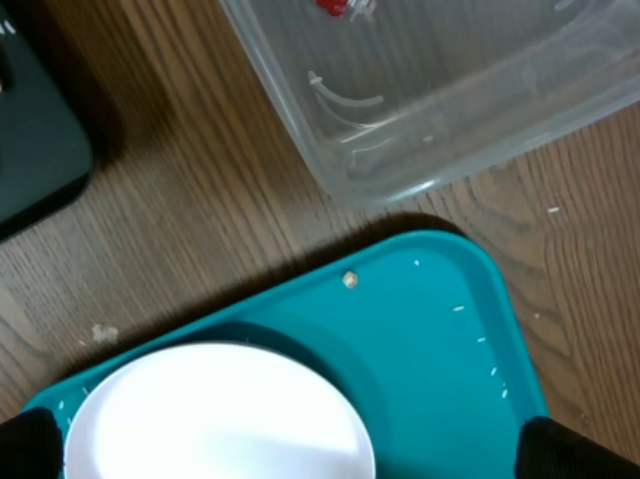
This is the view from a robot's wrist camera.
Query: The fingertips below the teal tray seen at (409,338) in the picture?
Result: yes
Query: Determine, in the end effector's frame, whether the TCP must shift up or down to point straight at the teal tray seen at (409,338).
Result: down
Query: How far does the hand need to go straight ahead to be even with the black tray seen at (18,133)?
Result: 17.3 centimetres
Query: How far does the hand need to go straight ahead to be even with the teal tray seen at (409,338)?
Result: 16.6 centimetres
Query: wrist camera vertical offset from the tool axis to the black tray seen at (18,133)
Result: up by 2.7 centimetres
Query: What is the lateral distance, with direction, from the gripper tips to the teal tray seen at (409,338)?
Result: right by 7.0 centimetres
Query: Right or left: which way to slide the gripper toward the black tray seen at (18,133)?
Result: left
